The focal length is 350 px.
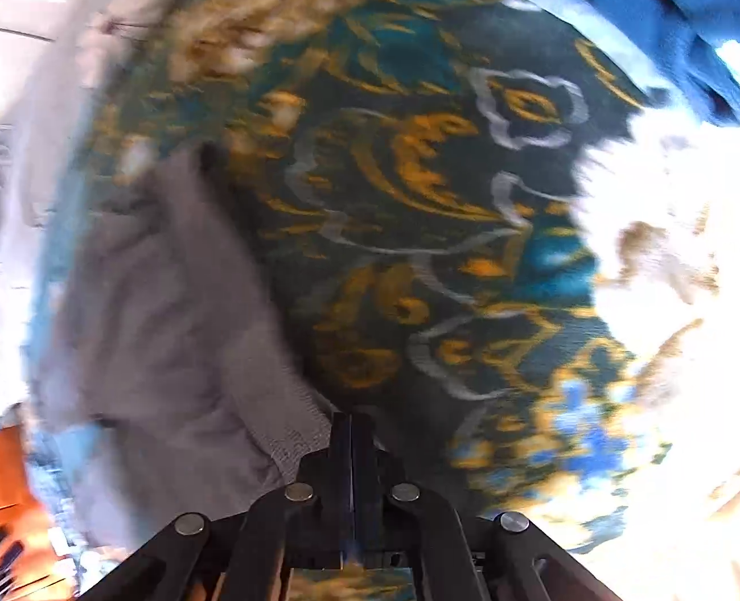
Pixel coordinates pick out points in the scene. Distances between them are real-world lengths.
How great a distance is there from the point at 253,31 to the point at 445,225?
8.80 inches

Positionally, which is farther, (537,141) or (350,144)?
(350,144)

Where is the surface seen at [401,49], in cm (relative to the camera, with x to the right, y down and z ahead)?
(2.0, -14.0, 15.7)

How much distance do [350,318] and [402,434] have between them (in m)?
0.064

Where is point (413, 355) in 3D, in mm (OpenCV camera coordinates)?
(21, 26, 161)

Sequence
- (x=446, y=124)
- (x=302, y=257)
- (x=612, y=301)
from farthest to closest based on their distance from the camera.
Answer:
(x=302, y=257) → (x=446, y=124) → (x=612, y=301)

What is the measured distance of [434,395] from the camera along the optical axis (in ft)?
0.516

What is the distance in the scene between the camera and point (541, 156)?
0.442ft

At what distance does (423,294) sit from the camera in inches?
6.24

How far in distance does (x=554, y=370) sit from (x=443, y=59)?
162 mm

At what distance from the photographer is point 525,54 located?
0.132m

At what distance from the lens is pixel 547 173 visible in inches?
5.28

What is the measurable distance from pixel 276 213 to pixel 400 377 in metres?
0.113

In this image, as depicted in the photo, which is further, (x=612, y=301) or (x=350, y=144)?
(x=350, y=144)

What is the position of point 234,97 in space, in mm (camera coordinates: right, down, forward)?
(-94, -150, 208)

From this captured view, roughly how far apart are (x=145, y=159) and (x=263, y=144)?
16.3 centimetres

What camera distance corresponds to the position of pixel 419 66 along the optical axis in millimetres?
154

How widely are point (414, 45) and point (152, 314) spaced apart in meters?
0.224

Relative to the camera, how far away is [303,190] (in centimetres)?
18.2

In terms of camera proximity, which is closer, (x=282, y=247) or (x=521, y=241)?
(x=521, y=241)

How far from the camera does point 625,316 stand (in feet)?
0.402

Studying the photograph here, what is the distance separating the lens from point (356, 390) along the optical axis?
174 millimetres

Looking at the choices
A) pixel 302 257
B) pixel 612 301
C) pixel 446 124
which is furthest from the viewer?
pixel 302 257
